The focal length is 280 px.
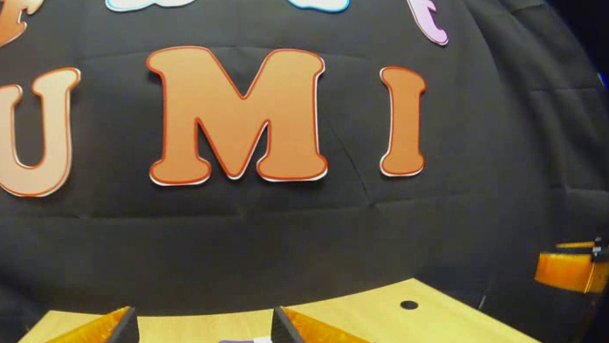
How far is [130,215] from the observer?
0.497 metres

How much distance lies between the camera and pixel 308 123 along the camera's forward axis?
0.579 meters

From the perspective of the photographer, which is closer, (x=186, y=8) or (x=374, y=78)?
(x=186, y=8)

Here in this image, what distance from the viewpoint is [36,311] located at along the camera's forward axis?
0.424m

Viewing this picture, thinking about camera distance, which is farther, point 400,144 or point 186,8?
point 400,144

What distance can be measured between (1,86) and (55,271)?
0.592 m

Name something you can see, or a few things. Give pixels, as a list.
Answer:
- table (432, 330)

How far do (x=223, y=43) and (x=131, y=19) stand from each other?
0.229 metres

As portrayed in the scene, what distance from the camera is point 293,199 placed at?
1.985 feet

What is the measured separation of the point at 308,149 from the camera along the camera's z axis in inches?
23.10

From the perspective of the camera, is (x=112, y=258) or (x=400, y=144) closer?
(x=112, y=258)

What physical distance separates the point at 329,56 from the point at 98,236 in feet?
2.325

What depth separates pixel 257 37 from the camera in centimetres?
54.3

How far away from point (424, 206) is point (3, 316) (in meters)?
1.341

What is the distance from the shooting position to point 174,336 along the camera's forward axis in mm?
483

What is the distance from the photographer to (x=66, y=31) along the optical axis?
406 millimetres

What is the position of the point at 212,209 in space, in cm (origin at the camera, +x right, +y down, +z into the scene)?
(-18.9, 9.1, 55.0)

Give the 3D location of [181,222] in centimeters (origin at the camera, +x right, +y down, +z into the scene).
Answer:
(-25.5, 12.1, 53.3)
